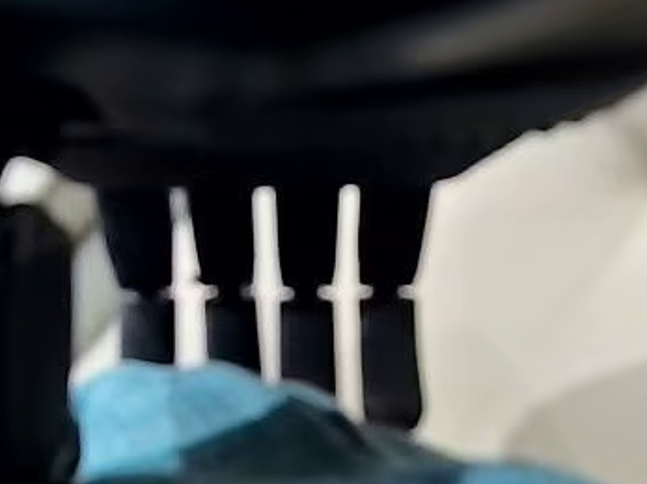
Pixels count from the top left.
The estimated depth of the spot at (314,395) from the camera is three inches.
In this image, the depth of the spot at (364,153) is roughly three inches.
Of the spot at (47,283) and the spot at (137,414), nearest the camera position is the spot at (47,283).
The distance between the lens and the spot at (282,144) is three inches.
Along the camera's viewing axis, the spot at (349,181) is three inches out.
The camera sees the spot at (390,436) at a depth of three inches.
